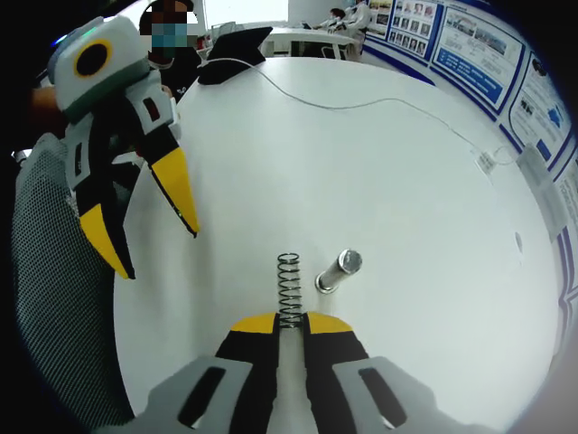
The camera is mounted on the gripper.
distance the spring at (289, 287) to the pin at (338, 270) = 55 millimetres
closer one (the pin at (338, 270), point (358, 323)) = the pin at (338, 270)
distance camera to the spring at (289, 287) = 129 millimetres
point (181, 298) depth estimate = 120 millimetres
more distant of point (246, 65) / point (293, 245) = point (246, 65)
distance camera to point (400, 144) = 216 millimetres
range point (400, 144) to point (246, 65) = 426 millimetres
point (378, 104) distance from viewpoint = 274 millimetres
